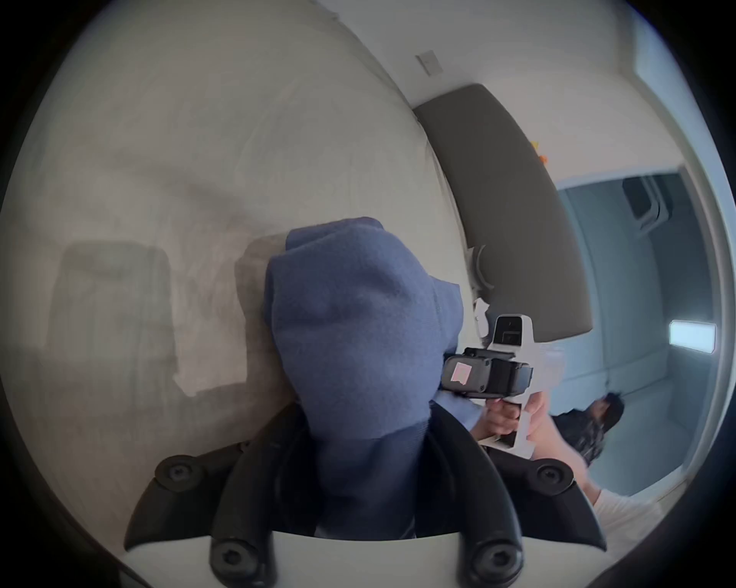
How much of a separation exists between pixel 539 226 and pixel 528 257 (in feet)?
0.49

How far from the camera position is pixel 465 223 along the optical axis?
2.886 ft

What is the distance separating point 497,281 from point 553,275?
244 mm

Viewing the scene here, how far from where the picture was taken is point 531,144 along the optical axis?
675mm

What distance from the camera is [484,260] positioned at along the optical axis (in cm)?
82.8

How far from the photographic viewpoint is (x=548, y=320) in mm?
658

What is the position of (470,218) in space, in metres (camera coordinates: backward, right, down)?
(-0.867, 0.457, -0.342)

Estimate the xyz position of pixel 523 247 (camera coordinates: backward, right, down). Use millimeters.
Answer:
(-731, 629, -195)

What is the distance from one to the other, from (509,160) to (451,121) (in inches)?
16.87

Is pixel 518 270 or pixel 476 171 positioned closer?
pixel 518 270

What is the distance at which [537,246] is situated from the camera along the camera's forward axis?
69.6 cm

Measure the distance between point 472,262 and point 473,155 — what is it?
0.60 metres

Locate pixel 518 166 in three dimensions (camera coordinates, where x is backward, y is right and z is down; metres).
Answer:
(-0.725, 0.680, -0.584)

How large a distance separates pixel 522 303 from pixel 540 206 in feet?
1.39

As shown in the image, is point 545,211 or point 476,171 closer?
point 545,211

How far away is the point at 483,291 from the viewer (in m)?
0.73

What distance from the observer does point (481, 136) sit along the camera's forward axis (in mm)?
818

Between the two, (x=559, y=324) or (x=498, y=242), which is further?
(x=498, y=242)

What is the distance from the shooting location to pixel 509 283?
76.2 cm

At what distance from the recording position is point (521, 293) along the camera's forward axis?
28.83 inches

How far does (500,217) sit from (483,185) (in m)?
0.18
